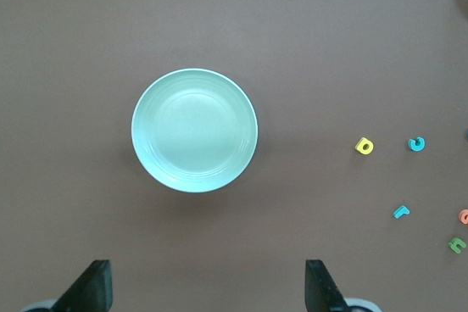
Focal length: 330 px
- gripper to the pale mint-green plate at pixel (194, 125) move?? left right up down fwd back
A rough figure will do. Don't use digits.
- left five centimetres; up six centimetres; forward thirty-eight centimetres
